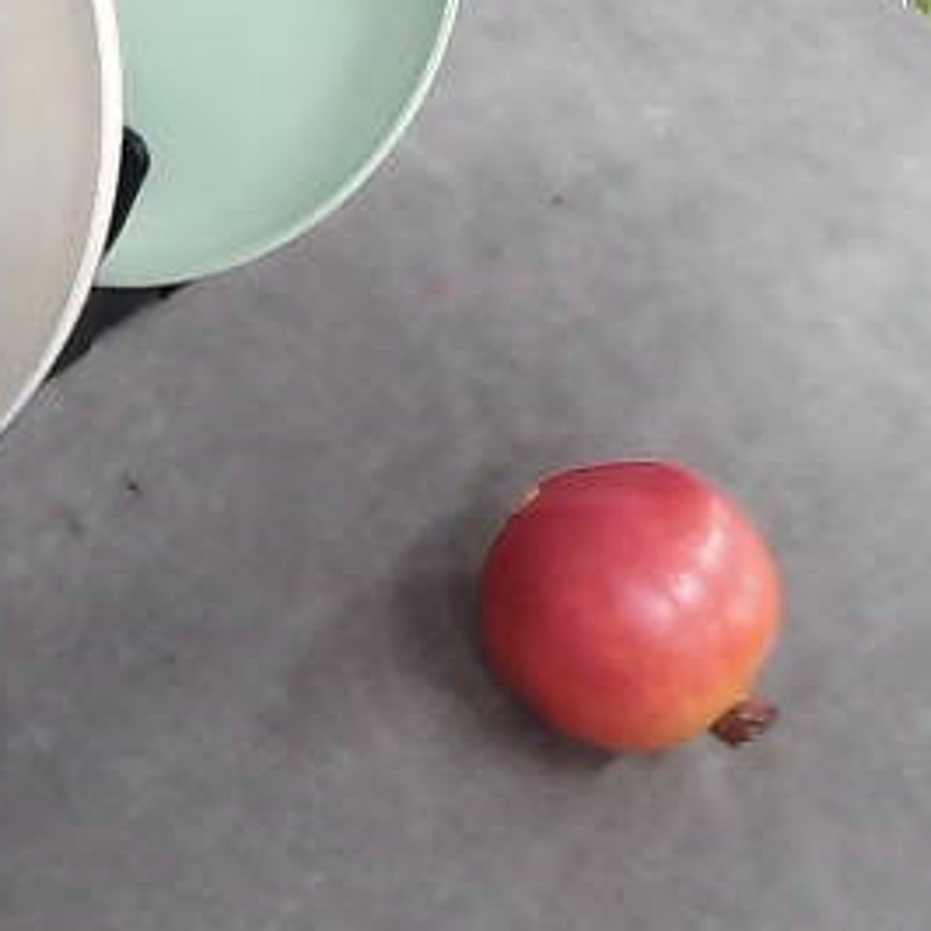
Side to side, the width of the pomegranate is about 0.083m.
Seen from the camera, the pomegranate lies at a depth of 0.412m.
